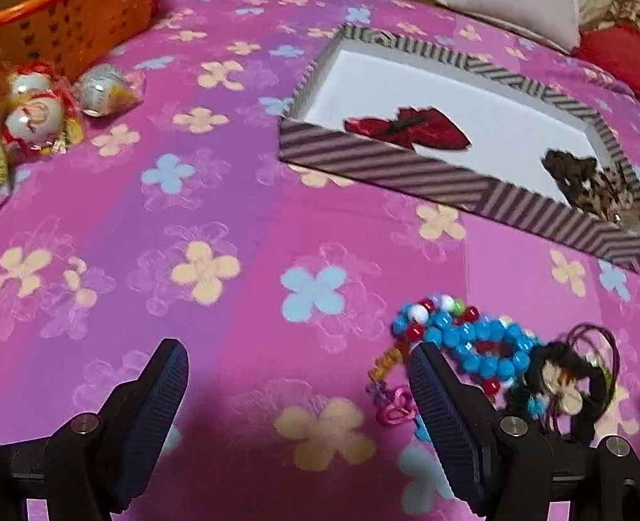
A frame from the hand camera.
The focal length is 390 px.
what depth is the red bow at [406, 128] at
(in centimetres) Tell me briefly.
The red bow at [406, 128] sits 28.9 cm from the camera.

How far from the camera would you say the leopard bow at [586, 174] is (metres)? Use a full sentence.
Measured from the camera, the leopard bow at [586, 174] is 0.288 m away.

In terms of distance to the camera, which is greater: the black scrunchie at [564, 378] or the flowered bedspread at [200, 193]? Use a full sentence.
Between the flowered bedspread at [200, 193] and the black scrunchie at [564, 378], the one that lies farther from the camera is the flowered bedspread.

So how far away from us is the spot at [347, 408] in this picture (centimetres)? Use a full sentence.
The estimated depth of the spot at [347, 408] from the camera is 17.7 cm.

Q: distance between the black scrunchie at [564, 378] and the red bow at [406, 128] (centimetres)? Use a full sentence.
The Euclidean distance from the black scrunchie at [564, 378] to the red bow at [406, 128] measures 21.2 cm.

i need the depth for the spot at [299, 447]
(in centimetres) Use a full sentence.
The estimated depth of the spot at [299, 447] from the camera is 16.3 cm.

